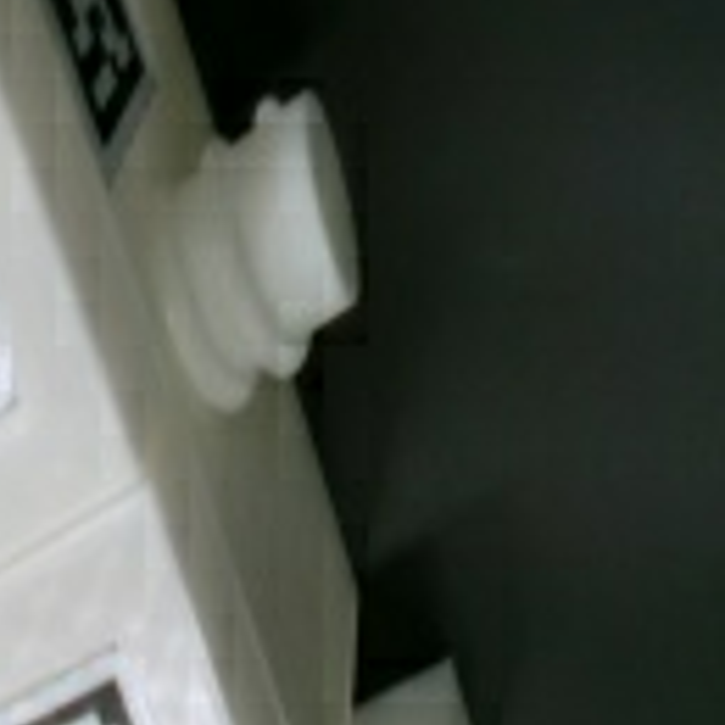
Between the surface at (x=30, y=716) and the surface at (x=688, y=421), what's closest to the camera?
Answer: The surface at (x=30, y=716)
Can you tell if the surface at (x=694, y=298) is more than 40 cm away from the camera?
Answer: Nope
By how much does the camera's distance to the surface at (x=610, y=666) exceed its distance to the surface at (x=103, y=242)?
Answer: 7.4 cm
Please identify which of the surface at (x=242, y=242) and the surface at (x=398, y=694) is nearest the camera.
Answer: The surface at (x=242, y=242)
